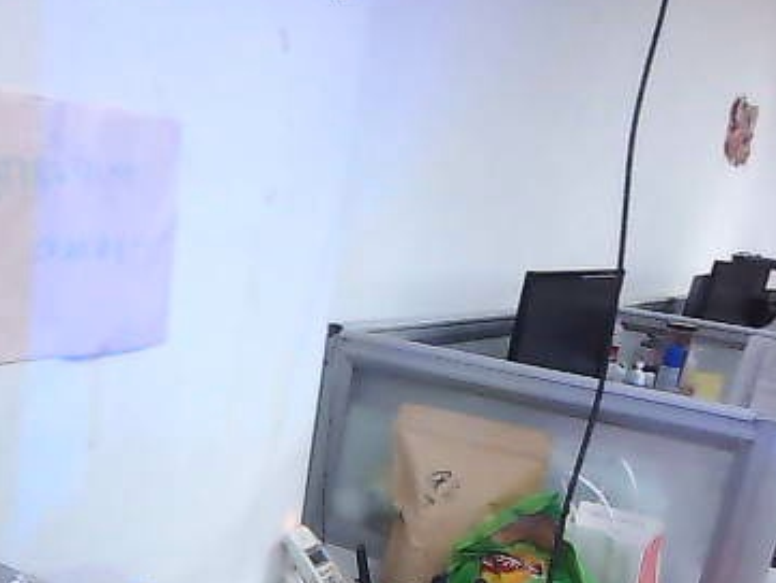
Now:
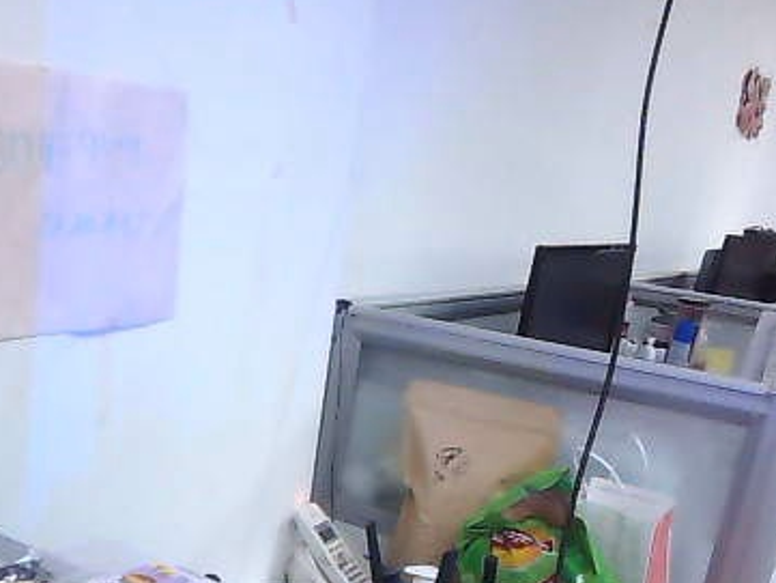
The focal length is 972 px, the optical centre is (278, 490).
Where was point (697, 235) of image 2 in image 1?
[686, 261]
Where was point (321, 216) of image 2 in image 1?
[312, 242]
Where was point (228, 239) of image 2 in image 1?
[220, 265]
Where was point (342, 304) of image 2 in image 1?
[334, 328]
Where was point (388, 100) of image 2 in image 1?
[378, 128]
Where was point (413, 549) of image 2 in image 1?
[403, 573]
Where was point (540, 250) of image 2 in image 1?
[530, 275]
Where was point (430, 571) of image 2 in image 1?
out of view
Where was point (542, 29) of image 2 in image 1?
[531, 58]
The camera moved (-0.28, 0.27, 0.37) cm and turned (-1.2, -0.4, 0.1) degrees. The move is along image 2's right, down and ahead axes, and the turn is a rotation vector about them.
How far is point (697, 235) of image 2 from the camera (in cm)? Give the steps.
Match in image 1: (686, 261)
Lens distortion: small
Without the rotation = (686, 261) rotated by (1.2, 0.4, -0.1) degrees = (696, 238)
Shift in y = 238 − 235 = 3 px, too small to triangulate
Depth by eye ≈ 287.6 cm
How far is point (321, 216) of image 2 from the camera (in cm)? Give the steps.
Match in image 1: (312, 242)
Lens distortion: small
Without the rotation = (312, 242) rotated by (1.2, 0.4, -0.1) degrees = (319, 220)
Shift in y = 220 − 216 = 4 px, too small to triangulate
Depth by eye ≈ 114.5 cm
